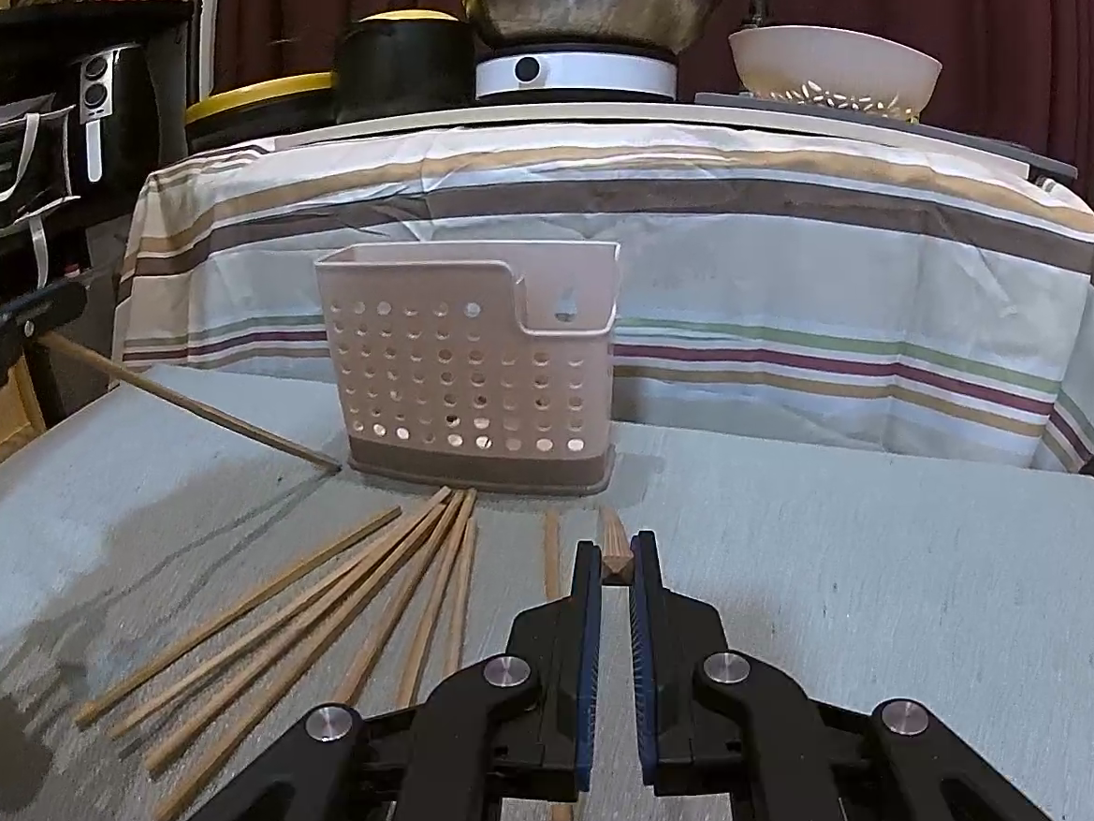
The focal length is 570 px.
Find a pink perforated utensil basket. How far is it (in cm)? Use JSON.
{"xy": [474, 355], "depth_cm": 32.3}
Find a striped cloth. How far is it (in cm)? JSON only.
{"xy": [832, 291], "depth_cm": 45.0}
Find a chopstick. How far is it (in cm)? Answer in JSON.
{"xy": [197, 637], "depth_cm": 22.0}
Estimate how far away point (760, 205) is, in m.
0.43
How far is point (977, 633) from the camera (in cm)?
23.9
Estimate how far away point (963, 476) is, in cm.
37.2
